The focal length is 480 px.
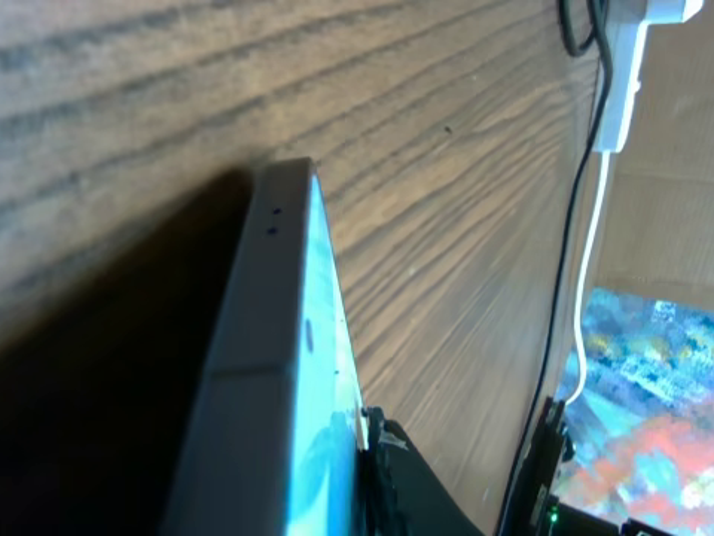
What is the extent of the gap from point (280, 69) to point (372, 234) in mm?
47

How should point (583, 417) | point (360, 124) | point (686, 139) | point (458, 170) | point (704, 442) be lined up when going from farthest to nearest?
point (583, 417)
point (704, 442)
point (686, 139)
point (458, 170)
point (360, 124)

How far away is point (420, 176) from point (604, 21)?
1.097ft

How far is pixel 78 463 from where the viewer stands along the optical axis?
0.200ft

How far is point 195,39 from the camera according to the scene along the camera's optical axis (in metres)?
0.065

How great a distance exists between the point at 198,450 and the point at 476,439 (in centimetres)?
25.0

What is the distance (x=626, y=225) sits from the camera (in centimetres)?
82.3

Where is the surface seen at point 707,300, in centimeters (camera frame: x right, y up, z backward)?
(58.3, -5.3, -80.9)

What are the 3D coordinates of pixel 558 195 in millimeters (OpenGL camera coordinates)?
(139, 50, -335)

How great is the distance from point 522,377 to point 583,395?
78.5cm

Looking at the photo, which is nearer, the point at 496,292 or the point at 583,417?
the point at 496,292

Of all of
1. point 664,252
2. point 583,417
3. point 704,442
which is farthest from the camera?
point 583,417

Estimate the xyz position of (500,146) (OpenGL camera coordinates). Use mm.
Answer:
(57, 48, -193)

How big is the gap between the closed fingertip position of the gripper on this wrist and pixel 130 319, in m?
0.050

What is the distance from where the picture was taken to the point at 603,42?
0.338 metres

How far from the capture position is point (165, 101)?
0.206 ft

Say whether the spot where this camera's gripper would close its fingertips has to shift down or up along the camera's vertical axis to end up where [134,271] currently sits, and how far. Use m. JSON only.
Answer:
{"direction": "up", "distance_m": 0.033}

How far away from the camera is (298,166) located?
7.5cm

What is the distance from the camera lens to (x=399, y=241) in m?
0.130

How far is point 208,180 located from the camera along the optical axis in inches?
2.81

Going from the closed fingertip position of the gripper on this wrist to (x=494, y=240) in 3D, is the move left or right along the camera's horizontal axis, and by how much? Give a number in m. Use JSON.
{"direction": "right", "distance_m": 0.063}

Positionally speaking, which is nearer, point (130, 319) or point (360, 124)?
point (130, 319)

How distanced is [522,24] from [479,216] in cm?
7.6

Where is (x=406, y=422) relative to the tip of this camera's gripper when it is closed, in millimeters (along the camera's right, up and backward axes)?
(20, -17, -66)

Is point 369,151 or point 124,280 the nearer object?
point 124,280

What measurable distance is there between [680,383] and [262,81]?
106.0cm

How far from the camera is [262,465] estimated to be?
0.127ft
